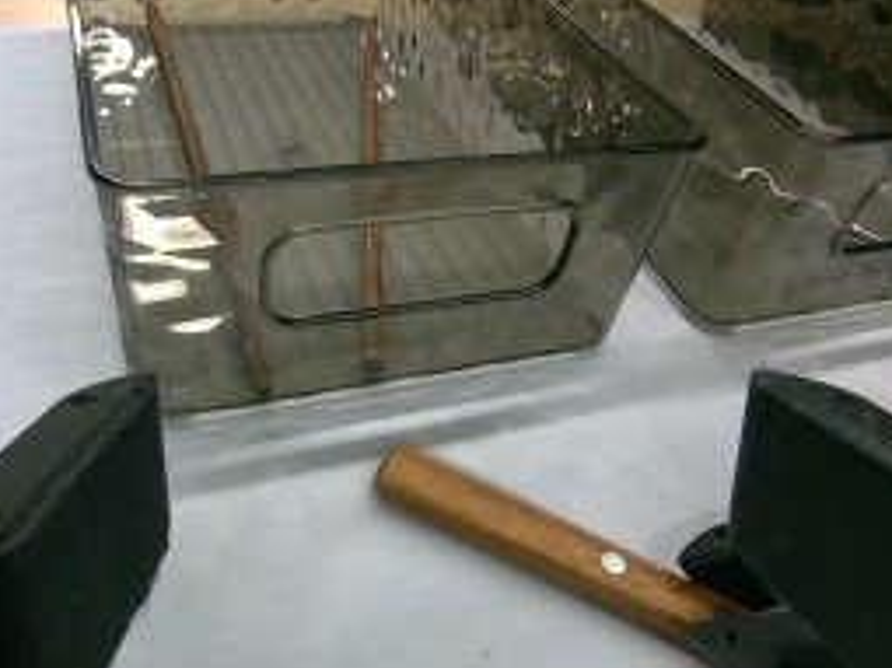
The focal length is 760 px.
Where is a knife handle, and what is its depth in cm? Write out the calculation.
Position in the image: (439, 491)
Edge pixels: (542, 574), (569, 521)
Apparent span = sqrt((569 - 542)^2 + (574 - 521)^2) = 59 px
Actual span ≈ 1.5 cm
Depth = focal length * actual span / apparent span = 760 * 1.5 / 59 = 19.3 cm
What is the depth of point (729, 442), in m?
0.230
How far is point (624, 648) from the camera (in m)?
0.179
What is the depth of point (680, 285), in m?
0.269
